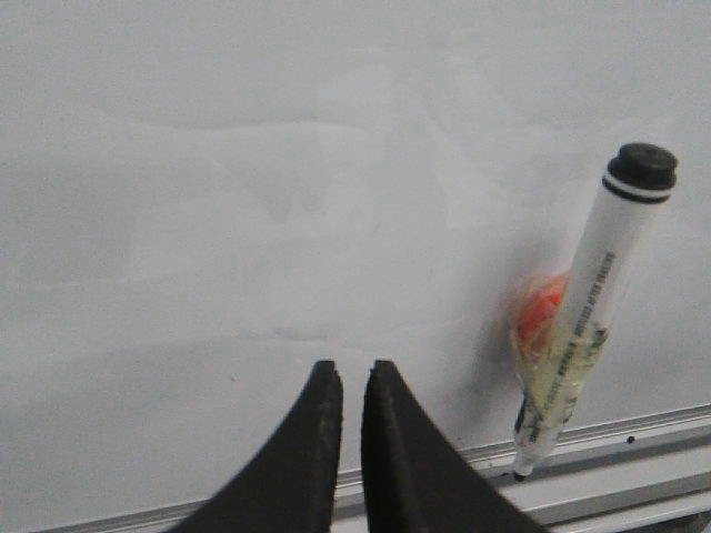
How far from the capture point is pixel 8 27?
0.10 meters

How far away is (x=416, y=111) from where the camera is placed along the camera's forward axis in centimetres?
12.5

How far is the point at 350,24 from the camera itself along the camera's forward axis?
11.1cm

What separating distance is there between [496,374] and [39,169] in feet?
0.49

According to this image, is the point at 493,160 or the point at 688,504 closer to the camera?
the point at 493,160

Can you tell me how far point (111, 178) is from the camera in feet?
0.38

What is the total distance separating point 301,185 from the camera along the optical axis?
0.13m

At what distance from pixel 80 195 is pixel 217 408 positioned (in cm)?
7.4

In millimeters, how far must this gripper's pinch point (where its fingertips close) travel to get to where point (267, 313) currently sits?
41

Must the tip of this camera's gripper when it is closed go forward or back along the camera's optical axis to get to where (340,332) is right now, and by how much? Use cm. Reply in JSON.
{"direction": "forward", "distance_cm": 4.1}

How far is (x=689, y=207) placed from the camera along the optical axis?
166 mm

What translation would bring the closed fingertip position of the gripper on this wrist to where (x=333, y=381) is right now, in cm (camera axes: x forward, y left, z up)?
(-1.6, 0.4, 0.8)

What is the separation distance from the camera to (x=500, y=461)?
0.698ft

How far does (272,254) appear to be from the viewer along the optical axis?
0.14 m

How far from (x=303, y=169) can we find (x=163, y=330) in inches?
2.20

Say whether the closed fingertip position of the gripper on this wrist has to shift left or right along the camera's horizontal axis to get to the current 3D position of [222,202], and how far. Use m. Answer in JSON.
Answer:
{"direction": "left", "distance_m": 0.030}

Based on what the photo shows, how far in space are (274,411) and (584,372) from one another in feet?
0.30

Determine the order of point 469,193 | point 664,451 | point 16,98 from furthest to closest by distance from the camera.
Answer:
point 664,451, point 469,193, point 16,98

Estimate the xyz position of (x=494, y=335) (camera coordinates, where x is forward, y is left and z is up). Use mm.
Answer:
(177, -45, -30)

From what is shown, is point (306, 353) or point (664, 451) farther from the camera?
point (664, 451)

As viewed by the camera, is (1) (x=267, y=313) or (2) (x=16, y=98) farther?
(1) (x=267, y=313)

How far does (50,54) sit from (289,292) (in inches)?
2.95

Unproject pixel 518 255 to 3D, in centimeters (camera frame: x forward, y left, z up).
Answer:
(15.9, -4.7, -0.3)

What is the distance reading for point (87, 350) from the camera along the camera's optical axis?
0.14 m

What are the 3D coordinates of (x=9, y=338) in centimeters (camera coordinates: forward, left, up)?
(13.0, 8.2, -2.2)

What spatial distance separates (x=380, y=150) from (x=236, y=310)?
5.6 centimetres

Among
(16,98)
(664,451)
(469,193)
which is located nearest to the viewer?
(16,98)
